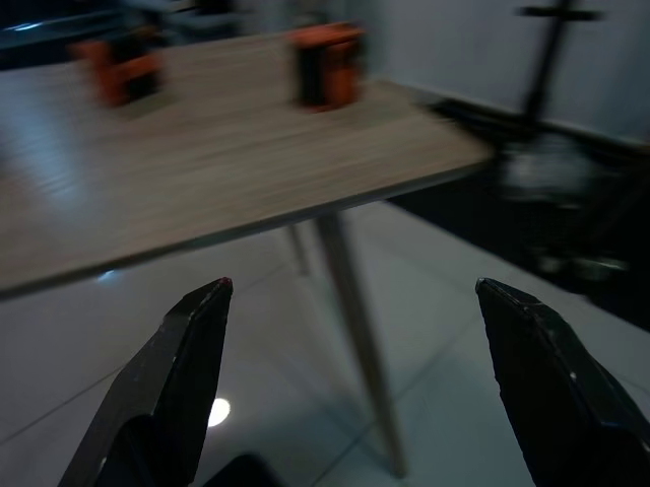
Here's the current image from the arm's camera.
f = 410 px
Operator: What's the depth of the spot at (x=349, y=329) in this frame? Round it.
Robot: Roughly 58 centimetres.
Operator: Find the real distance, not the image one, between the spot at (x=175, y=210) and the spot at (x=221, y=332). Round it.
Robot: Roughly 26 centimetres.
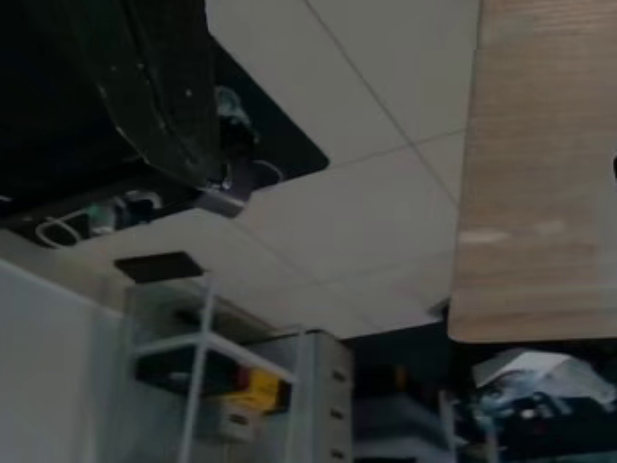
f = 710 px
Operator: What's the depth of the spot at (x=171, y=157) in this frame? Round it.
Robot: Roughly 10 centimetres.
Operator: Find the real distance, not the image one, between the spot at (x=614, y=278) and the spot at (x=511, y=6). Round it.
Robot: Roughly 29 centimetres.
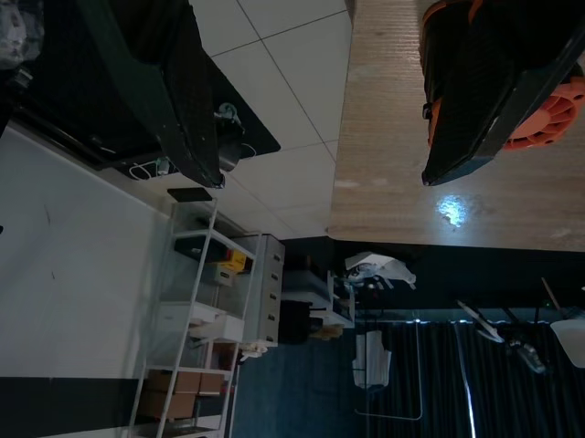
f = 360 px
Operator: What's the depth of the spot at (x=18, y=78) in this frame? Round it.
Robot: Roughly 116 centimetres.
Operator: Find the real distance, not the image one, between the spot at (x=552, y=117) and the spot at (x=498, y=176). Round it.
Robot: Roughly 23 centimetres.
